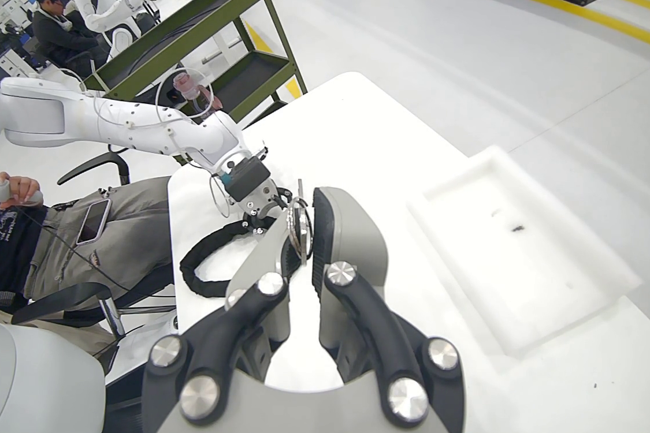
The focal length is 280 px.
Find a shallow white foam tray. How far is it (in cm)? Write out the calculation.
Pixel: (528, 264)
Edge pixels: (466, 162), (576, 321)
Apparent span = √((576 − 466)² + (321 − 162)²) = 193 px
Physical span ≈ 24.9 cm
Depth = focal length × physical span / apparent span = 280 × 24.9 / 193 = 36.1 cm
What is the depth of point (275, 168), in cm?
62.8
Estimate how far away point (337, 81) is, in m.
0.732
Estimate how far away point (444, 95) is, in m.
1.444
